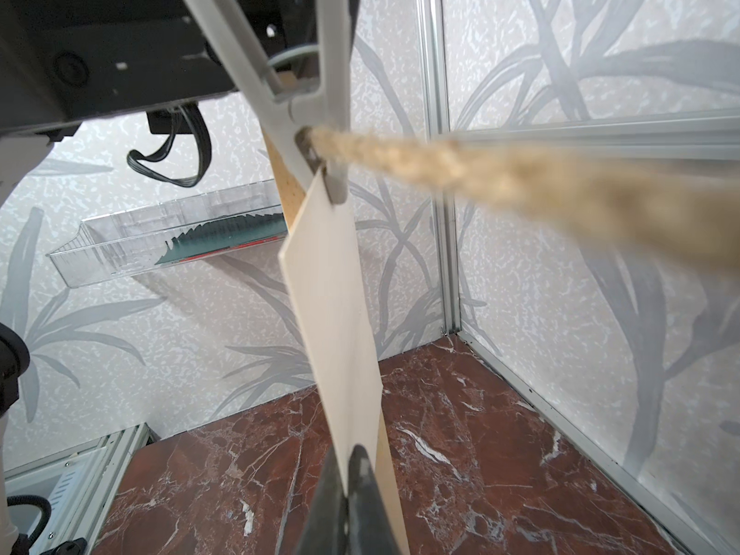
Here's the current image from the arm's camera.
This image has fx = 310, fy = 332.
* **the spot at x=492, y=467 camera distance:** 45.6 cm
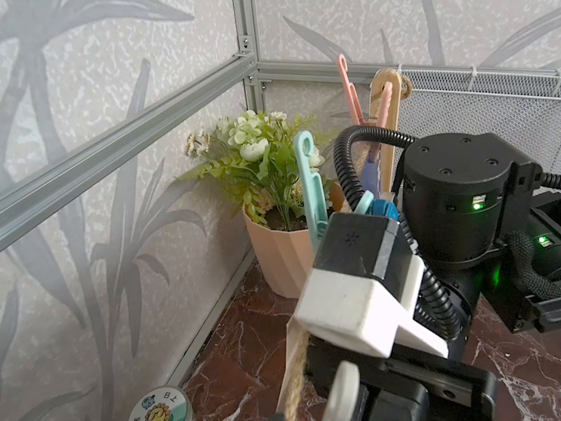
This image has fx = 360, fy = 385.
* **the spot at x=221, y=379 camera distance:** 61.6 cm
